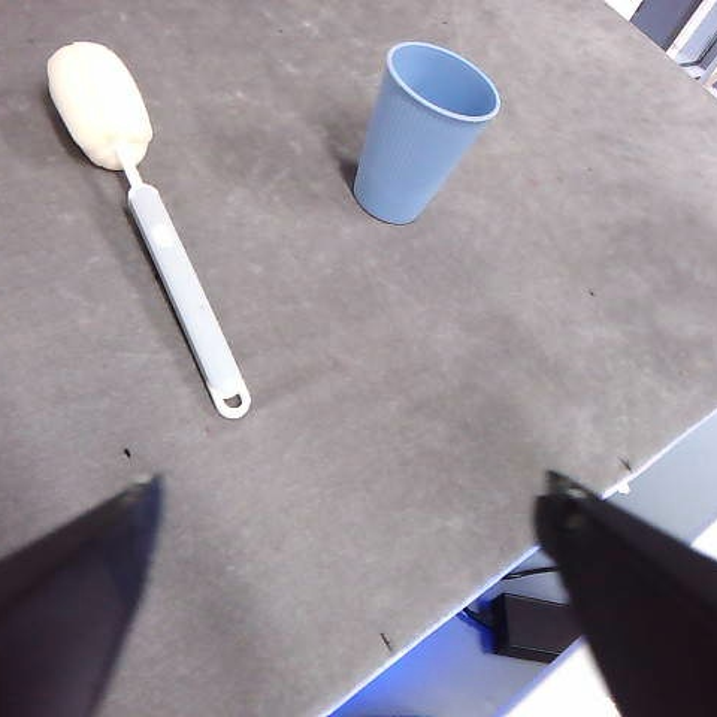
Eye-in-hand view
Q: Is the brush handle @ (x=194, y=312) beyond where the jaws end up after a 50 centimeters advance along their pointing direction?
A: No
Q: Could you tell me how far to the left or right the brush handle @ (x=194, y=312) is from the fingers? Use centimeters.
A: Left 9.1 centimeters
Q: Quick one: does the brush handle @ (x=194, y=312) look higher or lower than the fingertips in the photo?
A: Higher
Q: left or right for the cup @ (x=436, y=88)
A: Right
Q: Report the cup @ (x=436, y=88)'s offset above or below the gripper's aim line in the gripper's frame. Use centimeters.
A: Up 8.3 centimeters
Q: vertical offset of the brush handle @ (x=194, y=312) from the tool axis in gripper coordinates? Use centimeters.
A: Down 4.0 centimeters
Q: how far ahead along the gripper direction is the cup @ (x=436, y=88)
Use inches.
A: 16.5 inches
